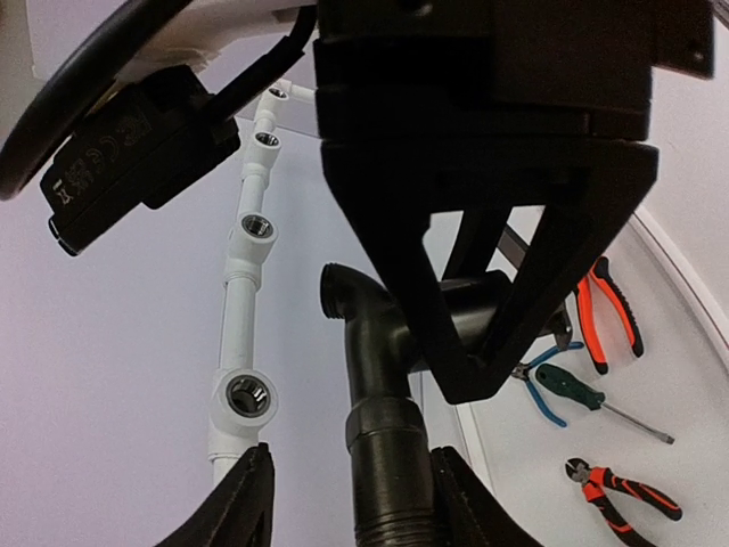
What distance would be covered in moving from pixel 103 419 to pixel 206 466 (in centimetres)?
18.1

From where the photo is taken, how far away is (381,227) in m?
0.06

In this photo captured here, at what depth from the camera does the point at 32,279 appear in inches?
20.27

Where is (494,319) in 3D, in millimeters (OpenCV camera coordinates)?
(37, 14, 97)

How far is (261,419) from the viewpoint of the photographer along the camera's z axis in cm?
21.1

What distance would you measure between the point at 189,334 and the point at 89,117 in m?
0.61

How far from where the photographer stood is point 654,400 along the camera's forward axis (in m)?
0.30

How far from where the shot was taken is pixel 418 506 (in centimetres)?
7.0

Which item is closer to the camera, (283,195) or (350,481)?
(350,481)

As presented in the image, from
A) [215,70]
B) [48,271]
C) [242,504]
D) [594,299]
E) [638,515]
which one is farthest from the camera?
[215,70]

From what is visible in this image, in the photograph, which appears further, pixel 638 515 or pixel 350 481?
pixel 350 481

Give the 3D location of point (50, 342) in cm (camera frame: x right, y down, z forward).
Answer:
(-49.6, 12.2, 49.3)

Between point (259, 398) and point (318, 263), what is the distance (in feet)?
1.83

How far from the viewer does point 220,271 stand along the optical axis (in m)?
0.68

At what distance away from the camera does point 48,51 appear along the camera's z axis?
590 mm

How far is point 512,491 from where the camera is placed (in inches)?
17.41

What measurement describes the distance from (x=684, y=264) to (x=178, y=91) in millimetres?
440
